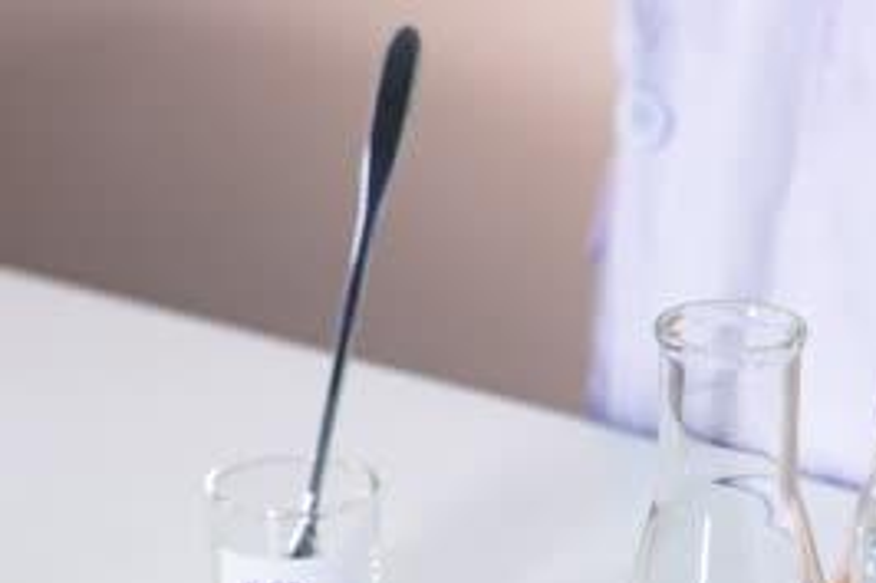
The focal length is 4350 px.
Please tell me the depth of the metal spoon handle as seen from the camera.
4.3 ft.
